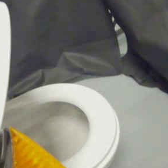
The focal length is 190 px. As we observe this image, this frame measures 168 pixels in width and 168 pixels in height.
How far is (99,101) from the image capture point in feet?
1.422

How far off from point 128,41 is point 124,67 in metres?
0.263

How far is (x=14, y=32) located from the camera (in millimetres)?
865

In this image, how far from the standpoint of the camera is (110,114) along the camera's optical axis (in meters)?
0.402

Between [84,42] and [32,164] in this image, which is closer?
[32,164]

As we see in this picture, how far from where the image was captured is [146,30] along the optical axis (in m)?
0.744

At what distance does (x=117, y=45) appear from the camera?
110.2 centimetres

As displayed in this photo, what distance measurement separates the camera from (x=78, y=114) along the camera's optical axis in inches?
18.40

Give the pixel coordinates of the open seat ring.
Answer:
(86, 124)

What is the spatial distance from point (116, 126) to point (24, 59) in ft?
2.516

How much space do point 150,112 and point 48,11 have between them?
0.765 m

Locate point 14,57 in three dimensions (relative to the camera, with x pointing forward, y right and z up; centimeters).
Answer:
(94.5, -37.3, 16.5)

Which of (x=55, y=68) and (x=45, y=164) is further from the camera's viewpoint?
(x=55, y=68)

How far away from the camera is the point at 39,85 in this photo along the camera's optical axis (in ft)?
3.558

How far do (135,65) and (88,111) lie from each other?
77.1cm

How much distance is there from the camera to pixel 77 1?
859mm

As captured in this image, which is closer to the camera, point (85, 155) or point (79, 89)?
point (85, 155)

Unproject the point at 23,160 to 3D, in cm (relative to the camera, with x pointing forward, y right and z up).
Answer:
(10.4, -3.1, -5.5)
